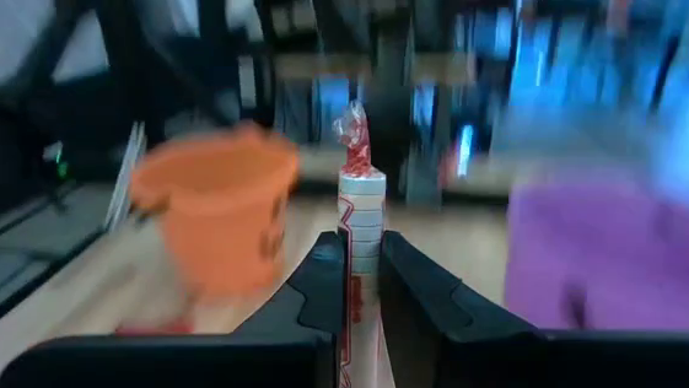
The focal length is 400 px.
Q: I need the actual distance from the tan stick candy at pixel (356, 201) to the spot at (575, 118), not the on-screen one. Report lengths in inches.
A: 165.2 in
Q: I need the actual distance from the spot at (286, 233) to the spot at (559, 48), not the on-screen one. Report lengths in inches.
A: 154.1 in
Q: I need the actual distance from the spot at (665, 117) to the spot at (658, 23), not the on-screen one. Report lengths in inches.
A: 32.0 in
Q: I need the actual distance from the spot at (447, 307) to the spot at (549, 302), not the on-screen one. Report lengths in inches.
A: 9.9 in
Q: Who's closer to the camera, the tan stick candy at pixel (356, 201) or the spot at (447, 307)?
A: The spot at (447, 307)
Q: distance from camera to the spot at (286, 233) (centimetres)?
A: 53.5 cm
